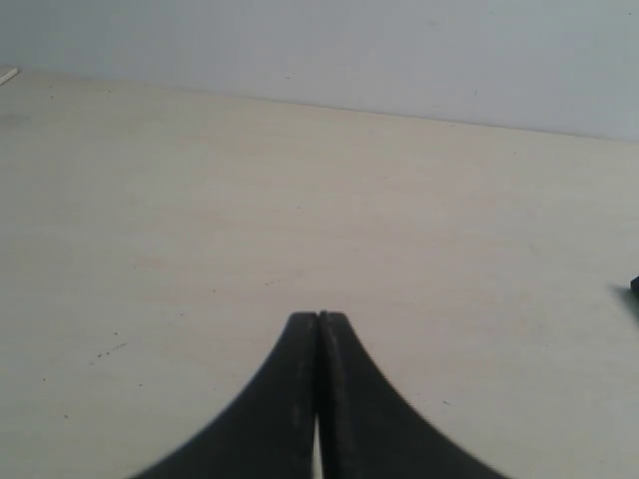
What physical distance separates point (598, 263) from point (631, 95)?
323mm

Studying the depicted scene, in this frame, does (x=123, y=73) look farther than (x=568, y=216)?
Yes

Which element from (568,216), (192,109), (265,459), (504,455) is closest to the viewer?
(265,459)

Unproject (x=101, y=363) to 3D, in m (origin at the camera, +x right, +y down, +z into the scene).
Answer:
(-0.133, 0.090, 0.306)

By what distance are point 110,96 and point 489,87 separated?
1.591ft

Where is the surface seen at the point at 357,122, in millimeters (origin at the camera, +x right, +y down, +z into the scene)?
(52, -123, 637)

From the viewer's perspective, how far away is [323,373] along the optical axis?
0.10 m

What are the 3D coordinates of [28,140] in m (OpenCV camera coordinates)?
(-0.300, -0.080, 0.515)

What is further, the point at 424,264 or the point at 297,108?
the point at 297,108

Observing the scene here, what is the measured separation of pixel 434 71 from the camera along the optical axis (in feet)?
2.07

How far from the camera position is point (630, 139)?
677 mm

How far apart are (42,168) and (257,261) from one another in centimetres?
24.4

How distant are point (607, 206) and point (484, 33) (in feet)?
0.81

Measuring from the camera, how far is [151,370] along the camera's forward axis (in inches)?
12.00

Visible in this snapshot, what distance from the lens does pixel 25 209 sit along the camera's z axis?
1.386 feet

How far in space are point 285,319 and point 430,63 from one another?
42.0 cm

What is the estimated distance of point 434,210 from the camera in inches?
19.06

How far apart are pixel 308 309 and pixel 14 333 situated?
191mm

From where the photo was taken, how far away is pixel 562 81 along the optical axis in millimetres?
634

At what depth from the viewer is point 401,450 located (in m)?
0.07

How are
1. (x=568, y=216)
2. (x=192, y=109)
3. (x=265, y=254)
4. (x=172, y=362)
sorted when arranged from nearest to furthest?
(x=172, y=362) → (x=265, y=254) → (x=568, y=216) → (x=192, y=109)

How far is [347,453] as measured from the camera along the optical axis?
0.06 metres

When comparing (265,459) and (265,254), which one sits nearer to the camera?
(265,459)
